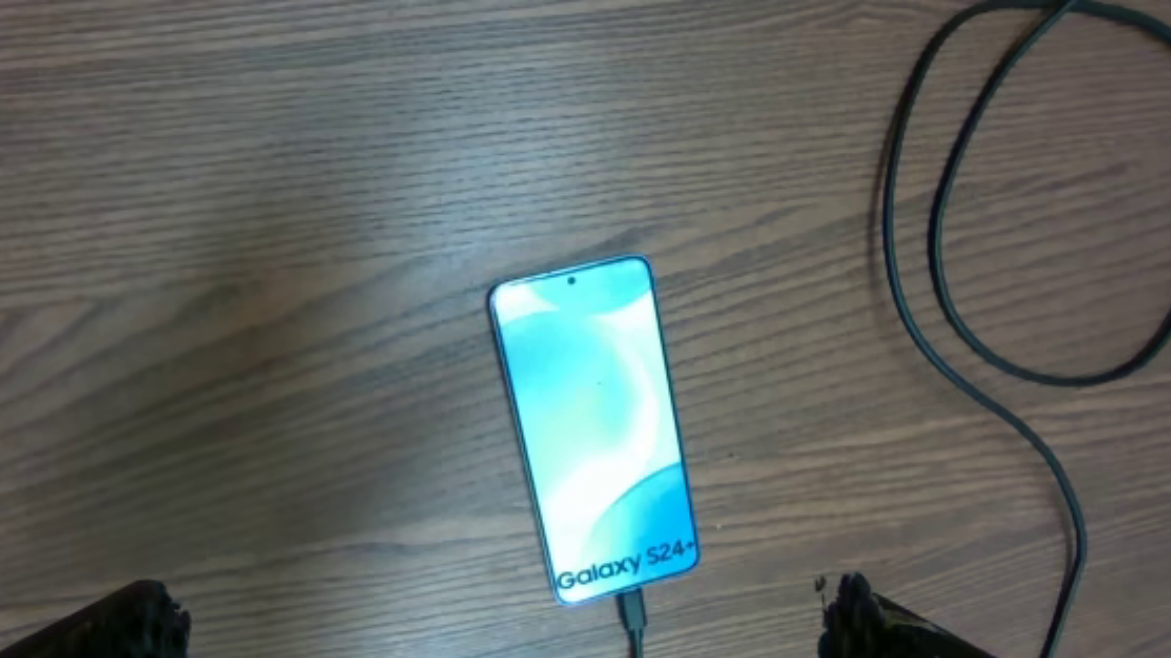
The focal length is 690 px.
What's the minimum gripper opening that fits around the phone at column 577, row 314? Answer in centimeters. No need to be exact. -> 7 cm
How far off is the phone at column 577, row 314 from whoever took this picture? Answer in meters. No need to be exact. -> 0.31 m
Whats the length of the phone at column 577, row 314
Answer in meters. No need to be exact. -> 0.15 m
